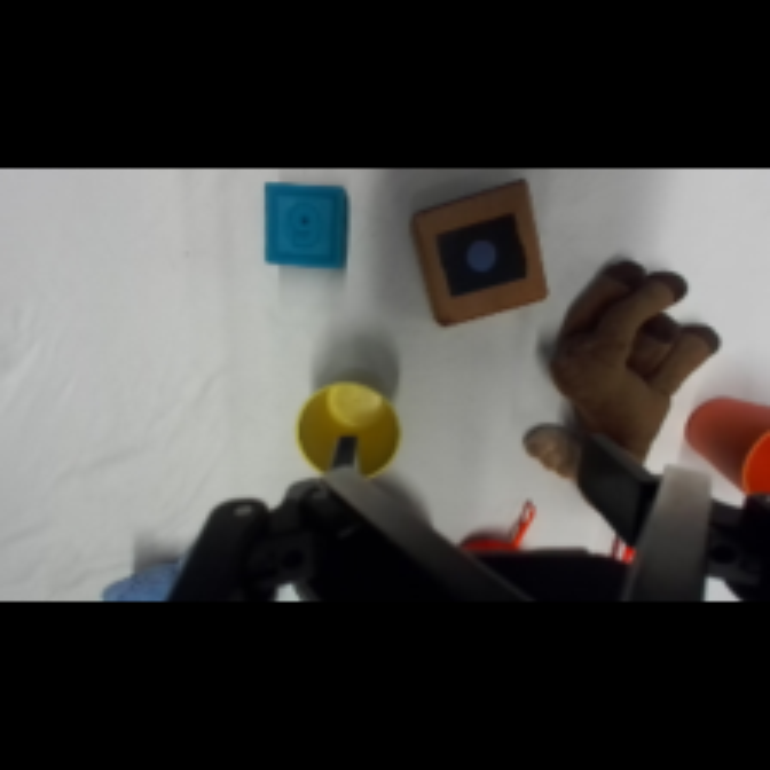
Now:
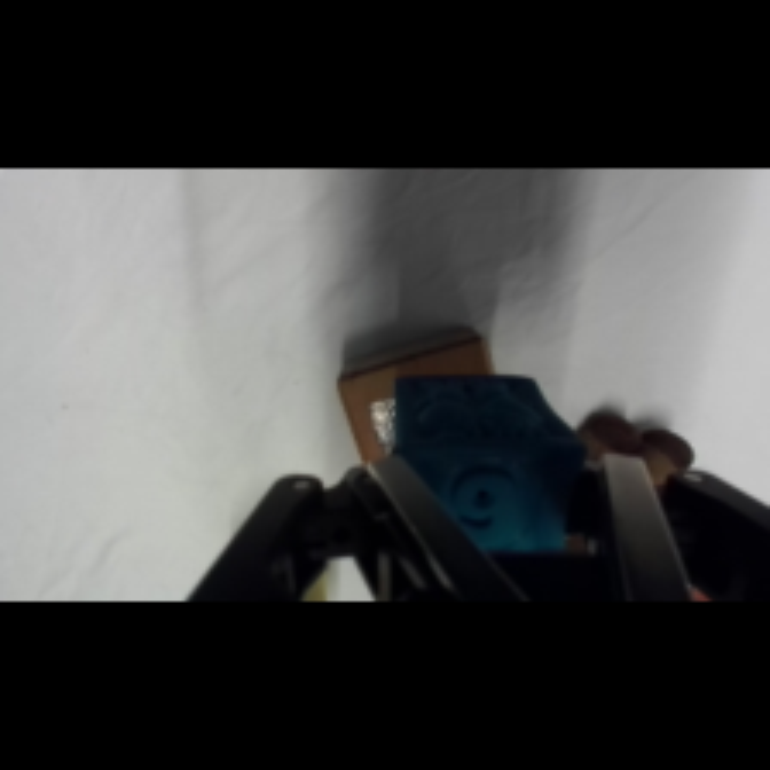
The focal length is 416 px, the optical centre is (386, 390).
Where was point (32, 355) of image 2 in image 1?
[165, 210]
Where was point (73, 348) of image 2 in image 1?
[199, 204]
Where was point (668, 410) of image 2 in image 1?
[666, 263]
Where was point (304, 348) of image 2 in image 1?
[379, 206]
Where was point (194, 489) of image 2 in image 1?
[283, 330]
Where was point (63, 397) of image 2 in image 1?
[186, 246]
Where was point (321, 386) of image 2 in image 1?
[391, 239]
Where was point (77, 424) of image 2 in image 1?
[195, 270]
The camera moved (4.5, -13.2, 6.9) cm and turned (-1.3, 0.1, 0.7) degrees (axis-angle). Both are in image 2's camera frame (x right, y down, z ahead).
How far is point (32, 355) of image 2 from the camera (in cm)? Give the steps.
Same point in image 1: (165, 210)
Lens distortion: small
With the camera's turn undone = (165, 210) rotated by (1.3, -0.1, -0.7) degrees = (160, 201)
Disparity in y = 201 - 355 = -154 px
Pixels from centre = 201 - 390 = -189 px
Depth = (focal length · move down - pixels from centre · move ahead) / disparity = (416 · (-13.2) - (-189) · 6.9) / (-154) = (-5491.2 - (-1304.1)) / (-154) = -4187.1 / (-154) = 27.2 cm
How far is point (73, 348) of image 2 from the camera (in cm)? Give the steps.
Same point in image 1: (199, 204)
Lens distortion: small
With the camera's turn undone = (199, 204) rotated by (1.3, -0.1, -0.7) degrees = (194, 195)
Disparity in y = 195 - 348 = -153 px
Pixels from centre = 195 - 390 = -195 px
Depth = (focal length · move down - pixels from centre · move ahead) / disparity = (416 · (-13.2) - (-195) · 6.9) / (-153) = (-5491.2 - (-1345.5)) / (-153) = -4145.7 / (-153) = 27.1 cm
